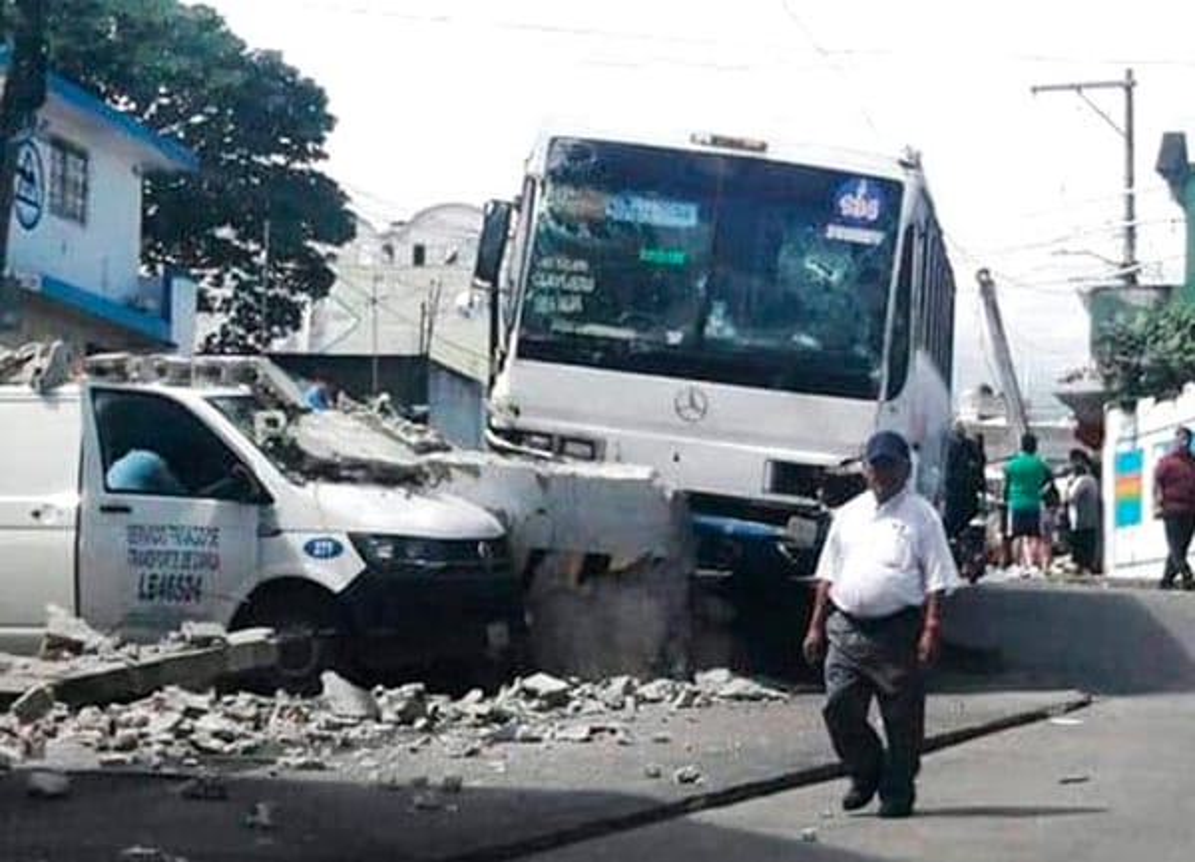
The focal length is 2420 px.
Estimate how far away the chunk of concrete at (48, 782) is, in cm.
1010.2
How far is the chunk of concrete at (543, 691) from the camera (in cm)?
1336.7
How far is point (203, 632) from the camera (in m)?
12.895
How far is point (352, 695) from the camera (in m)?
12.477
